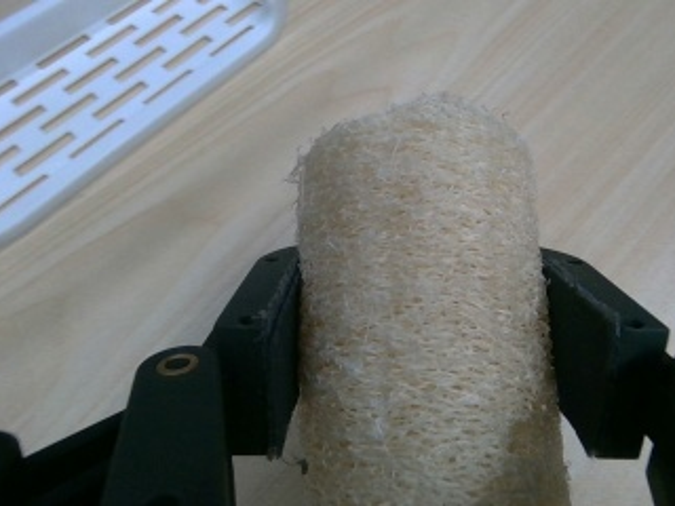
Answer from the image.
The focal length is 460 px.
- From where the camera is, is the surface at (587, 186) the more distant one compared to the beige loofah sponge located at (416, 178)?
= yes
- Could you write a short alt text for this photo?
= A black gripper holds a rough beige loofah above a pale wood-grain surface, with part of a white slotted object in the corner.
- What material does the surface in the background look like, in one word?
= Wood
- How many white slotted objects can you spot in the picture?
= There is one, in the top left corner.
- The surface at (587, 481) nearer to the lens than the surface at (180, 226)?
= yes
